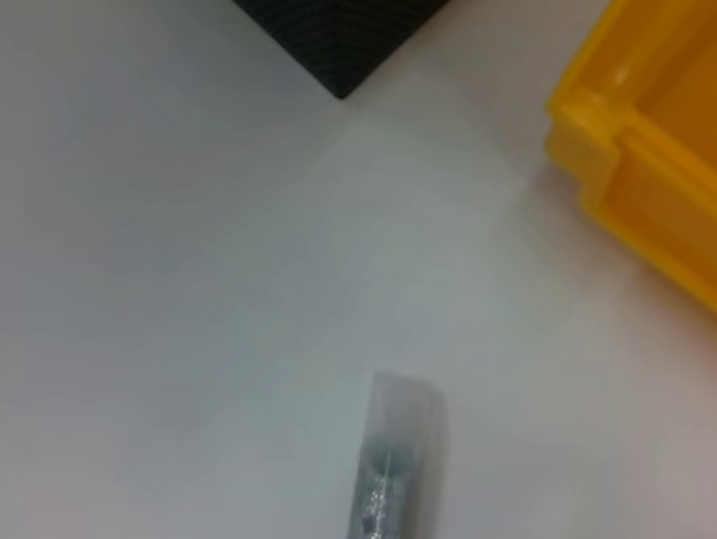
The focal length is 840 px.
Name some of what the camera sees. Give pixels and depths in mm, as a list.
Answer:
- pen holder (342, 6): 179 mm

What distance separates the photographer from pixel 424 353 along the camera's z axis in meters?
0.207

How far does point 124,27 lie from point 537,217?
0.119 m

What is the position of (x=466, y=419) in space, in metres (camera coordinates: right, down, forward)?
(0.026, 0.036, 0.203)

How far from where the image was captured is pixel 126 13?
228mm

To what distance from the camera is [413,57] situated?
22.3 centimetres

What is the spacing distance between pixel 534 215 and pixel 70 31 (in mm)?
130

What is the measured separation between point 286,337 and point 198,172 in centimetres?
4.8

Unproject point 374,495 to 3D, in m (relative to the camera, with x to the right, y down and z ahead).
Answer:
(0.004, 0.051, 0.191)

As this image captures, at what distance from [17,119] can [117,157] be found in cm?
2.8

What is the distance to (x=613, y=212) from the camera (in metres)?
0.176

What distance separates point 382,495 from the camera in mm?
191

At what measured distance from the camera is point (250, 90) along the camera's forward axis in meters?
0.222

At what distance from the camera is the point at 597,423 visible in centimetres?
20.2

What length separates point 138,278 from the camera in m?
0.213
